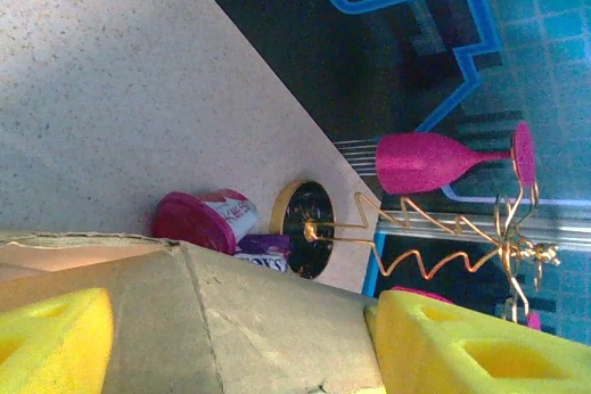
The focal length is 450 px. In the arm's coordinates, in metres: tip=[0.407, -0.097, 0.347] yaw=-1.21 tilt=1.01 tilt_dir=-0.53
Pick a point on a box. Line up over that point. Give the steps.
Box: at (214, 322)
Spot straight below the gripper: (119, 284)
Offset right in the picture ≈ 0.015 m
Offset up in the picture ≈ -0.010 m
Picture right, in the arm's axes = (cos(yaw), sin(yaw)) = (cos(-1.21), sin(-1.21)) = (0.353, -0.936)
Picture up, in the arm's axes = (-sin(yaw), cos(yaw)) = (0.936, 0.353)
Move = offset right × picture right + offset up × picture up = 0.015 × (0.353, -0.936) + (-0.010) × (0.936, 0.353) = (-0.004, -0.018) m
New position = tip + move = (0.407, -0.097) + (-0.004, -0.018) = (0.403, -0.115) m
Length of the move = √((-0.004)² + (-0.018)²) = 0.018 m
Lined up before moving (within 0.02 m)? 0.018 < 0.02, so yes
